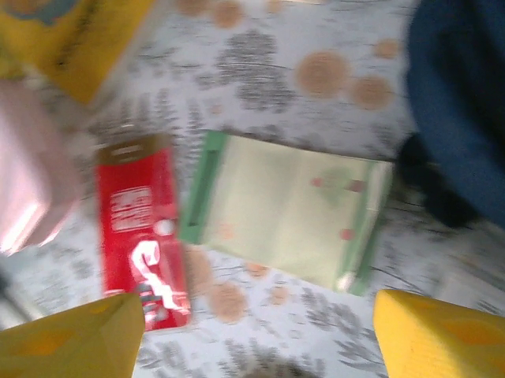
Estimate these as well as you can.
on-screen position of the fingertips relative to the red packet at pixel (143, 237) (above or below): below
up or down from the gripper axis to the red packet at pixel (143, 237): down
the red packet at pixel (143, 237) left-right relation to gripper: left
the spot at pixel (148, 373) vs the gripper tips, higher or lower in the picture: lower
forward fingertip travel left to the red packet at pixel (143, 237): 146 millimeters
